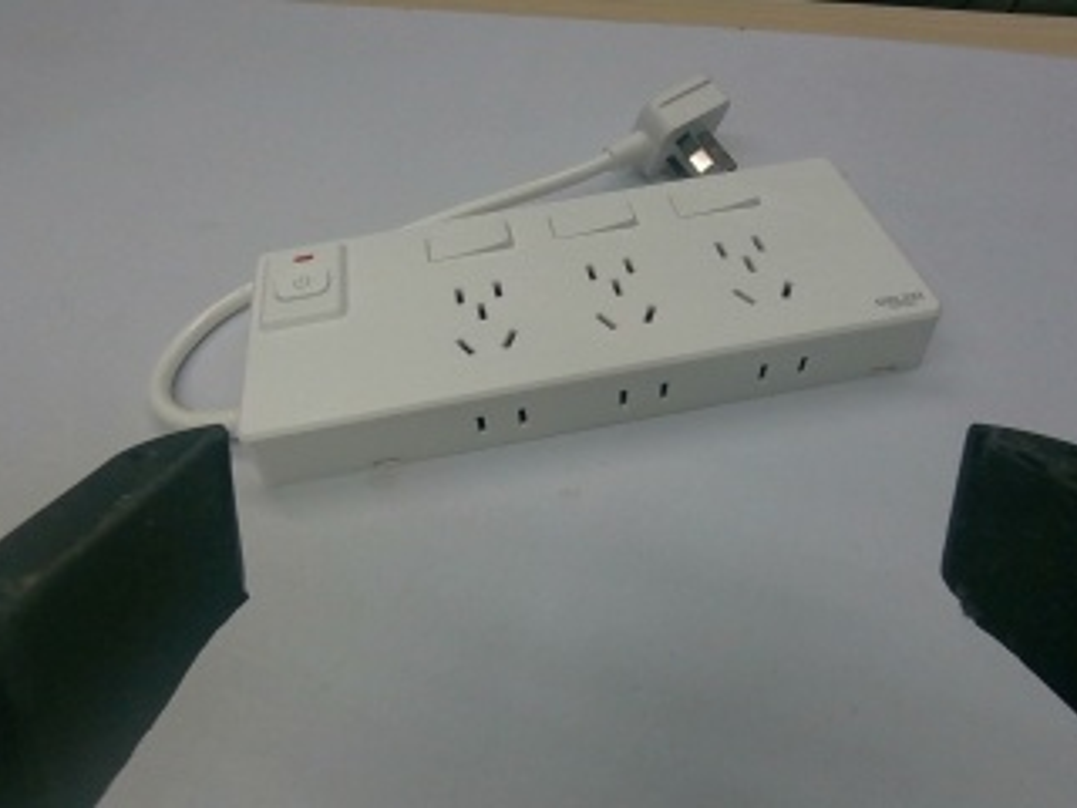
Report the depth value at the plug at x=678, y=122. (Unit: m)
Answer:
Looks like 0.282 m.
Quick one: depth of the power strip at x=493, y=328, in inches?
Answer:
Estimated at 9.0 in.
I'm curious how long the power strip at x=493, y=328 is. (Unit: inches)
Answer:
It measures roughly 8.3 in.
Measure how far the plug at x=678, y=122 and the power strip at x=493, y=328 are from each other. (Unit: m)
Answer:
They're about 0.122 m apart.
